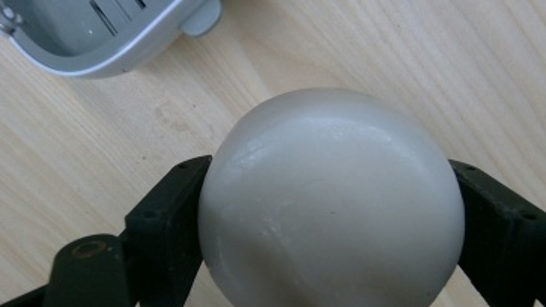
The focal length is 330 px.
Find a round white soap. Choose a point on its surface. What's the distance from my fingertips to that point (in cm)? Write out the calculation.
Where the fingertips would meet: at (320, 176), depth ≈ 11.2 cm
Round white soap: at (333, 224), depth ≈ 7.0 cm
Forward = object depth − fingertip depth = 7.0 − 11.2 = -4.2 cm
Right of the fingertips ≈ 0.0 cm
Down from the fingertips ≈ 0.8 cm
Straight-line distance = √(forward² + right² + down²) = √((-4.2)² + 0.0² + 0.8²) = 4.3 cm
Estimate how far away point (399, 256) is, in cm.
7.1
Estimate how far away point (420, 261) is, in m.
0.07
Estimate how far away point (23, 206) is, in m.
0.19
